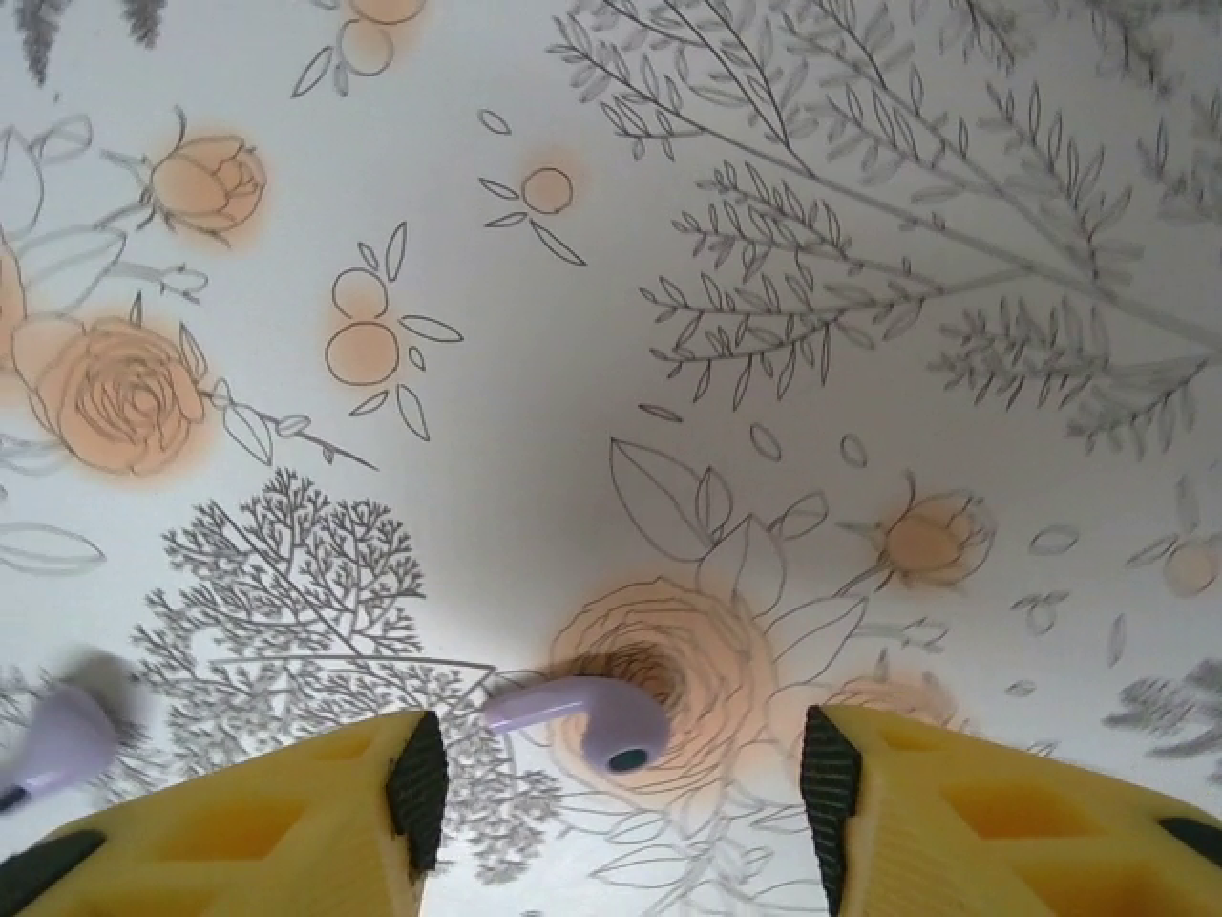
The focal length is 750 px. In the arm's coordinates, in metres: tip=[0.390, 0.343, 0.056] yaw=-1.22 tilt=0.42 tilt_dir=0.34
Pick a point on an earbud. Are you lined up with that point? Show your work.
Earbud: pixel (621, 713)
Where the gripper would land: (622, 655)
Error right in the image: about 0.000 m
Error up in the image: about -0.009 m
Image right, in the arm's axes = (cos(yaw), sin(yaw)) = (cos(-1.22), sin(-1.22)) = (0.344, -0.939)
Image up, in the arm's axes = (-sin(yaw), cos(yaw)) = (0.939, 0.344)
Move = error right * image right + error up * image up = 0.000 * (0.344, -0.939) + (-0.009) * (0.939, 0.344) = (-0.008, -0.003) m
New position = tip + move = (0.390, 0.343) + (-0.008, -0.003) = (0.382, 0.340) m
Distance to move = sqrt((-0.008)^2 + (-0.003)^2) = 0.009 m
Lined up (within 0.02 m)? 0.009 < 0.02, so yes
